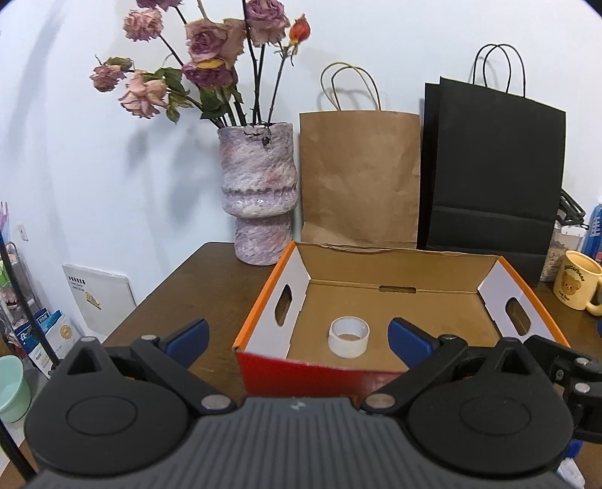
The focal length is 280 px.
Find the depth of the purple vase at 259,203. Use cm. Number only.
42.9

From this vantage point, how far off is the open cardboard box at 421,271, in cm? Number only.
39.2

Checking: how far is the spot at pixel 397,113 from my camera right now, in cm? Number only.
39.3

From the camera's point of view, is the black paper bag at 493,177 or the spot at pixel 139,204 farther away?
spot at pixel 139,204

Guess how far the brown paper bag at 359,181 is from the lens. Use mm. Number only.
441

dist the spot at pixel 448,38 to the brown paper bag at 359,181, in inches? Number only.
13.3

